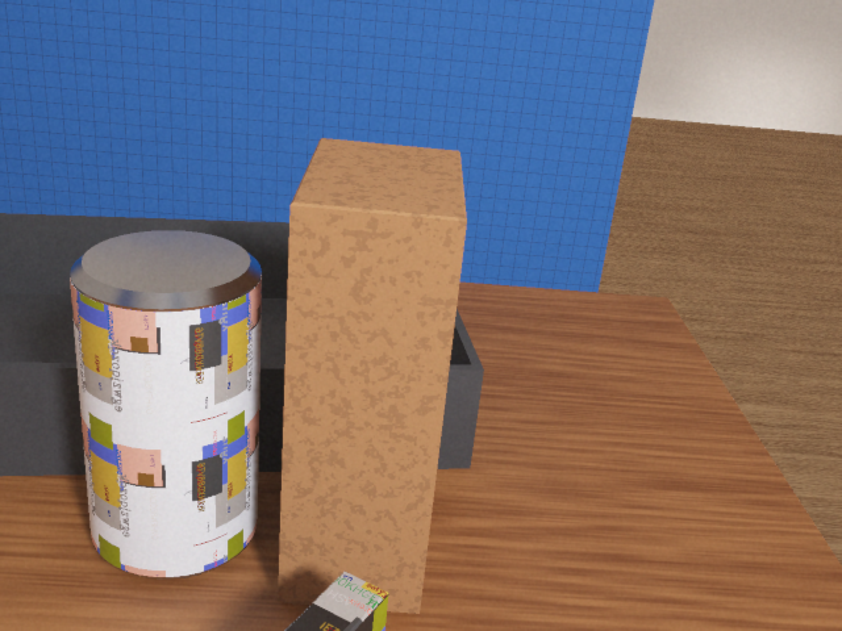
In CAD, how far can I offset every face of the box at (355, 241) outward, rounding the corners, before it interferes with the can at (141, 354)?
approx. 1.5 centimetres
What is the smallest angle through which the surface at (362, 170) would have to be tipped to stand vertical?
approx. 90 deg
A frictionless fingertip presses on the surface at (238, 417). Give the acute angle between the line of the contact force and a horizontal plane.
approx. 0 deg
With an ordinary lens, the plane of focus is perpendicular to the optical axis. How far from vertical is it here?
approx. 25 deg
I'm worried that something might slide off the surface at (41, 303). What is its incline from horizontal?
approx. 0 deg
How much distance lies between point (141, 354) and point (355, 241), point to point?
approx. 8.5 centimetres
